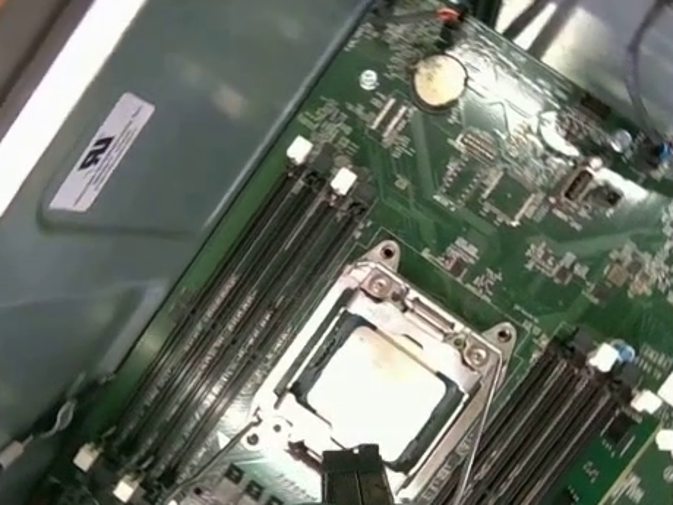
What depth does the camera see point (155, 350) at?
23.9 cm
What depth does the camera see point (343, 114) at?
23.4 cm
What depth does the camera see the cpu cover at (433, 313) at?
22.5 cm
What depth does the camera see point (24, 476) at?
22.3 cm
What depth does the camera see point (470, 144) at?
23.1 cm
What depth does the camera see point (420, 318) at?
22.6 cm
